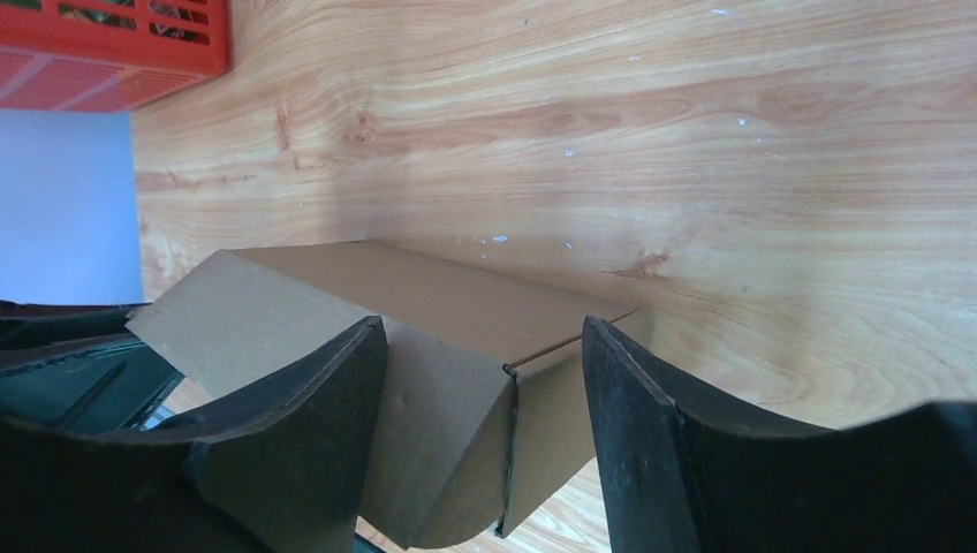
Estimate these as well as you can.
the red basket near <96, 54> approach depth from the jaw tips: 23.0 cm
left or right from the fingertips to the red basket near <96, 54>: left
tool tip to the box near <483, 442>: 3.3 cm
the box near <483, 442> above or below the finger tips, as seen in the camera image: below
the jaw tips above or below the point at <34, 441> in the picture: above
